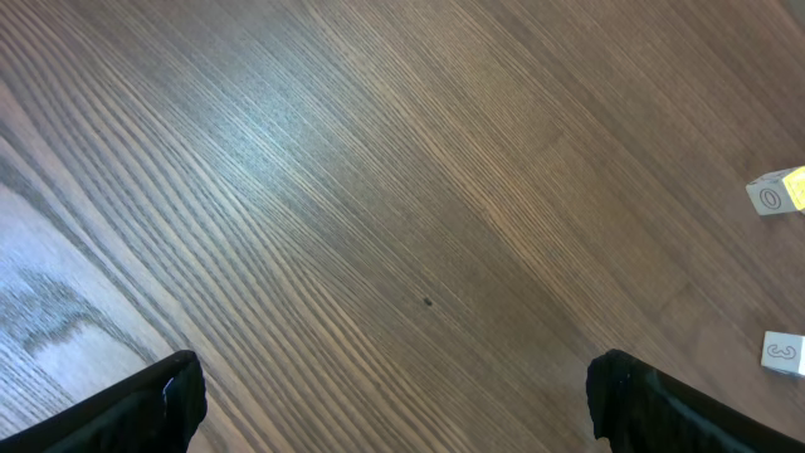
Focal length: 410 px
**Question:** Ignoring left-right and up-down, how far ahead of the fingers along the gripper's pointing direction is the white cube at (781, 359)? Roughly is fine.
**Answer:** Moving straight along its axis, the tool tip reaches the level of the white cube at (781, 359) after 18 centimeters.

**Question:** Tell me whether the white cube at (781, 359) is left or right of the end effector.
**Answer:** Relative to my fingers, the white cube at (781, 359) is on my right.

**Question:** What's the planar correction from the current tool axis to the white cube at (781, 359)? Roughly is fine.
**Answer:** To center the white cube at (781, 359) on the tool axis, the gripper moves 31 centimeters right and 17 centimeters down.

